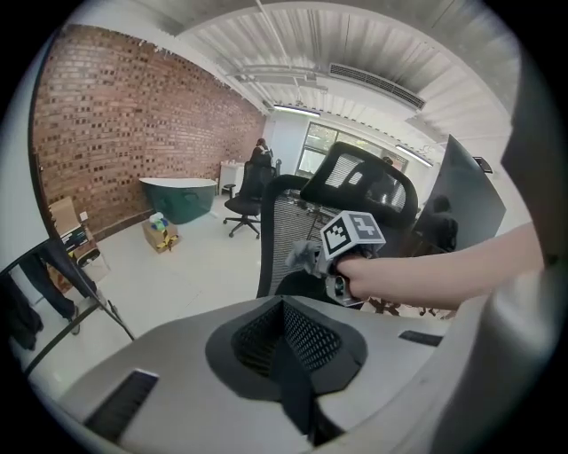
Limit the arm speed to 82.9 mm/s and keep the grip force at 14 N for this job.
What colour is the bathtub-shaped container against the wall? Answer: It is dark green with a pale rim.
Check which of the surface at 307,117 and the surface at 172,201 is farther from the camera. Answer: surface at 307,117
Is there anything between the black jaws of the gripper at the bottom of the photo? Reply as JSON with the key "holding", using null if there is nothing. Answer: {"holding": null}
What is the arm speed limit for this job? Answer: 82.9 mm/s
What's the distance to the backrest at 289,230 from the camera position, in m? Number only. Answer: 0.36
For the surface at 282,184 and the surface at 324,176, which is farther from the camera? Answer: surface at 282,184
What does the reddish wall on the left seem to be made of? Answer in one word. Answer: Brick
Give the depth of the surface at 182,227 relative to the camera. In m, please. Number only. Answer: 1.63
